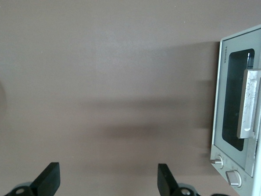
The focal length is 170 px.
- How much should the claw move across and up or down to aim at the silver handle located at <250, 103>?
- 24.8cm right and 3.6cm up
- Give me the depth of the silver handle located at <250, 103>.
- 31.4cm
